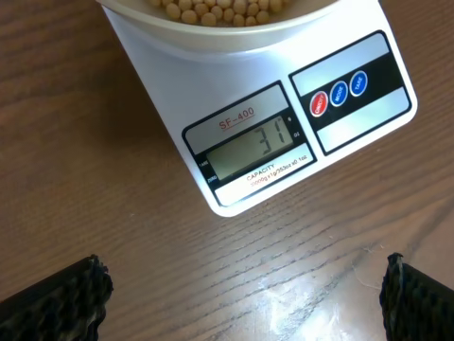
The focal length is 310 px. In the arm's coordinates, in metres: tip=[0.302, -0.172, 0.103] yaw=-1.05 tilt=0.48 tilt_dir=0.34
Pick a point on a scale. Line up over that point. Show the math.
Scale: at (265, 123)
Going straight down, the gripper lands at: (230, 223)
Offset right in the image ≈ 0.021 m
Offset up in the image ≈ 0.064 m
Image right, in the arm's axes = (cos(yaw), sin(yaw)) = (cos(-1.05), sin(-1.05)) = (0.498, -0.867)
Image up, in the arm's axes = (-sin(yaw), cos(yaw)) = (0.867, 0.498)
Move = offset right * image right + offset up * image up = 0.021 * (0.498, -0.867) + 0.064 * (0.867, 0.498) = (0.066, 0.014) m
New position = tip + move = (0.302, -0.172) + (0.066, 0.014) = (0.368, -0.158) m
Distance to move = sqrt(0.066^2 + 0.014^2) = 0.067 m
Already lined up (within 0.02 m)? 0.067 >= 0.02, so no
